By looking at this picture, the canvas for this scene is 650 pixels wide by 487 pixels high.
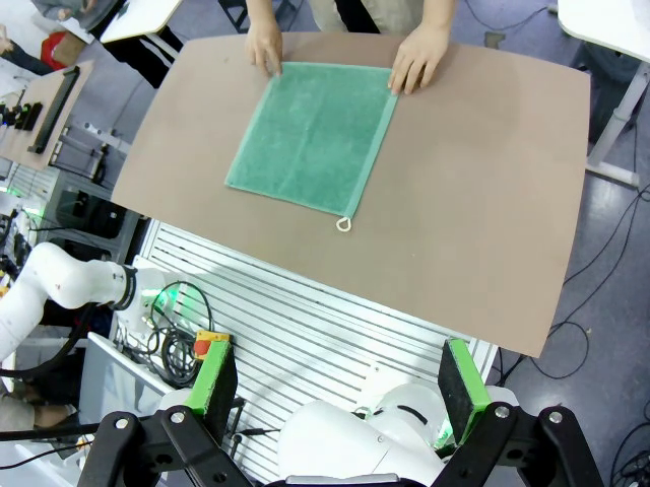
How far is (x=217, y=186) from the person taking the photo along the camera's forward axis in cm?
85.1

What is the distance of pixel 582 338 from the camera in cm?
120.8

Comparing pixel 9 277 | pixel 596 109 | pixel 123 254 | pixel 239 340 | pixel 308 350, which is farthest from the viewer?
pixel 123 254

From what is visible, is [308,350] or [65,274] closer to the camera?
[65,274]

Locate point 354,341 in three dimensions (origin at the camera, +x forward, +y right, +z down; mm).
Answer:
(800, 63, 201)

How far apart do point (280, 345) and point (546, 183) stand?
2.244 ft

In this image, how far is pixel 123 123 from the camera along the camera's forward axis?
258.2 centimetres

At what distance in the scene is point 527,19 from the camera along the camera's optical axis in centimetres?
154.1

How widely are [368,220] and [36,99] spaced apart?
2.156 meters

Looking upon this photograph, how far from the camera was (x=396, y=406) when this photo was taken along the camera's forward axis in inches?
22.96

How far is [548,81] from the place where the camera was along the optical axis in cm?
61.2

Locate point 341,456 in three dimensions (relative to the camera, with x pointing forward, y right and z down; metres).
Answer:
(0.382, 0.018, 0.238)

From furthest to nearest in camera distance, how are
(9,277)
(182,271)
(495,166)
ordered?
(9,277), (182,271), (495,166)

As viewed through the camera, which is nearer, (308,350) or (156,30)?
(308,350)

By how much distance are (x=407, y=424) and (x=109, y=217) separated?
7.012 feet

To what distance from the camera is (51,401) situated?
5.098ft

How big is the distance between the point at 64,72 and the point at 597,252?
2.653 metres

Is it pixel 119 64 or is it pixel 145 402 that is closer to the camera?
pixel 145 402

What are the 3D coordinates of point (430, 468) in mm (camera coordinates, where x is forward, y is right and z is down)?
(372, 123, 258)

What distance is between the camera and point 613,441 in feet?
3.438

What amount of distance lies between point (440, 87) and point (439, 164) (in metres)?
0.182

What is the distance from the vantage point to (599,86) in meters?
1.060

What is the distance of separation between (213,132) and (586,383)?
161.6 cm
